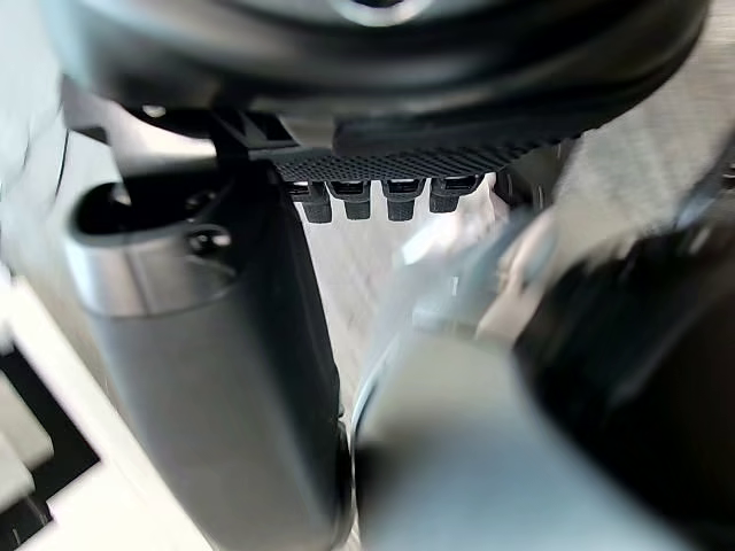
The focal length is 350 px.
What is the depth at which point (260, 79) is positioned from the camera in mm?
46

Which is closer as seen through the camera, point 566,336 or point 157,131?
point 157,131

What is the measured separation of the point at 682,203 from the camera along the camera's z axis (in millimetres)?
500

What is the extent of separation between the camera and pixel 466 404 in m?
0.118

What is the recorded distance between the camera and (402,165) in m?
0.081

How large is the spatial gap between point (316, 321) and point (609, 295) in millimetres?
173

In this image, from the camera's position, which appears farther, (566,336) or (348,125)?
(566,336)

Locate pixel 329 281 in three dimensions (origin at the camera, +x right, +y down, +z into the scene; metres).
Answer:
(-0.100, 0.004, 0.762)

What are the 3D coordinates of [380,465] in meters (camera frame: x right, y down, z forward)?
(0.001, 0.043, 0.081)

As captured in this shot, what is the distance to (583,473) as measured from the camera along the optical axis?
0.330 feet

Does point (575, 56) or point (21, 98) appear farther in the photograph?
point (21, 98)

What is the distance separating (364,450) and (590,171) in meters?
0.590

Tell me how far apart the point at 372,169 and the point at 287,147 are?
0.072ft

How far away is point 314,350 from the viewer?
0.062 meters

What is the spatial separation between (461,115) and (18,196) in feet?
4.941

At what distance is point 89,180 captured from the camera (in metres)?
0.918

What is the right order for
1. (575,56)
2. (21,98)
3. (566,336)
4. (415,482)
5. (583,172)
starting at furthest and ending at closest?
(21,98)
(583,172)
(566,336)
(415,482)
(575,56)

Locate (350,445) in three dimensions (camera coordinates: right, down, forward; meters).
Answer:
(-0.006, 0.040, 0.083)

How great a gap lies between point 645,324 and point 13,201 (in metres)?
1.573

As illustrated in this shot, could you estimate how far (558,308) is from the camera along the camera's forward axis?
17.2 cm

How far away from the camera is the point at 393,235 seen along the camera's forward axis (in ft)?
2.204

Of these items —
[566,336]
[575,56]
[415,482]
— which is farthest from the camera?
[566,336]

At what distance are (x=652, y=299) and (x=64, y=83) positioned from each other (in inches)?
8.83
